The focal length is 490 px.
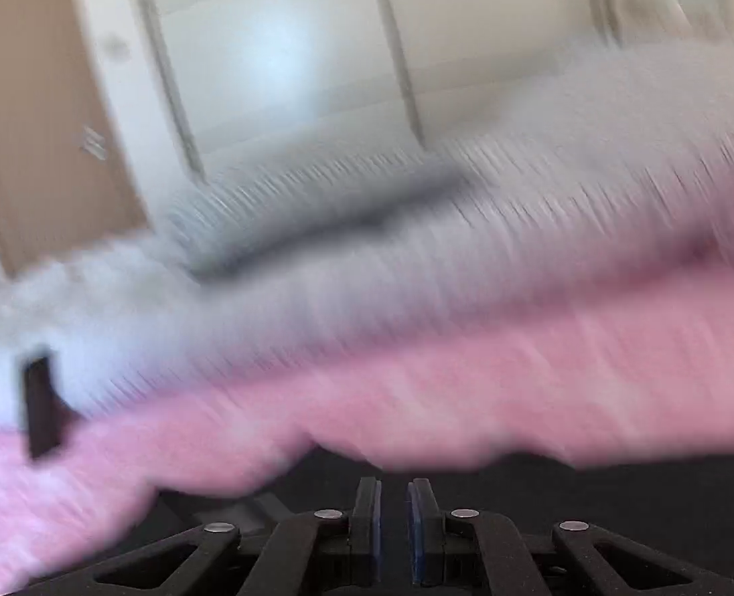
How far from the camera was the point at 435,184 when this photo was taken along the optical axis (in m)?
0.477

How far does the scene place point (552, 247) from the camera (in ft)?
1.467

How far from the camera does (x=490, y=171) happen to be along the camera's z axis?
0.462 m

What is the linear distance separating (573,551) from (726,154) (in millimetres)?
504

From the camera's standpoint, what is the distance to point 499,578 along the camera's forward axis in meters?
0.063

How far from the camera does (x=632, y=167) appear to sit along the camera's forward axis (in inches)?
16.66

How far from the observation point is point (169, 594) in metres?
0.057

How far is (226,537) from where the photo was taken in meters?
0.077

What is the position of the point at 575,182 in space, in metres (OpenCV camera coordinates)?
(0.195, -0.114, 0.438)

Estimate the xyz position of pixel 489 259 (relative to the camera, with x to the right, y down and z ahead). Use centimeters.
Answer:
(11.4, -3.8, 45.7)

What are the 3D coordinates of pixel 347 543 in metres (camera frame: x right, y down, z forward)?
(-0.004, 0.046, 0.085)

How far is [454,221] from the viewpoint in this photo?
46.5 cm

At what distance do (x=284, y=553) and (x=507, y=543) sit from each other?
3.8 centimetres

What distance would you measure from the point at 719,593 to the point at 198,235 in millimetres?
546

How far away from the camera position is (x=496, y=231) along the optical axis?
454mm
